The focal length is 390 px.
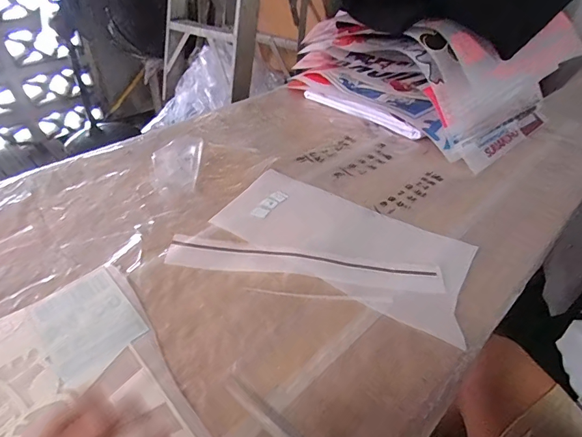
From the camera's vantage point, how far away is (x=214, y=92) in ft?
4.407

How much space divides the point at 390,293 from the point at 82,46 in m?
2.295

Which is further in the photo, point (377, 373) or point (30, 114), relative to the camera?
point (30, 114)

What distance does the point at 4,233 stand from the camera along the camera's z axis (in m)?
0.444

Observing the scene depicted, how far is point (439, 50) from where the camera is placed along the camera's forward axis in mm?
526

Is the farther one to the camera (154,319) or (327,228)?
(327,228)

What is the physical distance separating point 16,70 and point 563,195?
8.332ft

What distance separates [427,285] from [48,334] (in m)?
0.358

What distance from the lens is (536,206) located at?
0.505m

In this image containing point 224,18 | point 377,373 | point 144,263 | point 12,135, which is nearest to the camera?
point 377,373

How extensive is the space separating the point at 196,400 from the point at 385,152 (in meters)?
0.444

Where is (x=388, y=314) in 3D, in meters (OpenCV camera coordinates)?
(0.092, 0.090, 0.367)

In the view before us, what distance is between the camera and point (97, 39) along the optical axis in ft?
6.809

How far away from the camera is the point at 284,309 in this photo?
0.372 metres

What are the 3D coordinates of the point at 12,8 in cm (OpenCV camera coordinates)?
(-139.5, -105.3, 195.2)

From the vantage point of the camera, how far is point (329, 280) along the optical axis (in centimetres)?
39.6

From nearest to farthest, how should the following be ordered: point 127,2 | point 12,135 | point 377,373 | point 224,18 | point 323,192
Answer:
point 377,373
point 323,192
point 224,18
point 127,2
point 12,135

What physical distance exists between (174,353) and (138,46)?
86.57 inches

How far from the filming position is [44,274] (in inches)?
15.74

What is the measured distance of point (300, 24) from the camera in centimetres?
142.2

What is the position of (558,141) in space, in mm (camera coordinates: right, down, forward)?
(426, -123, 620)

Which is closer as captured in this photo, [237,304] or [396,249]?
[237,304]

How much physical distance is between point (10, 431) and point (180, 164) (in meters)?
0.356
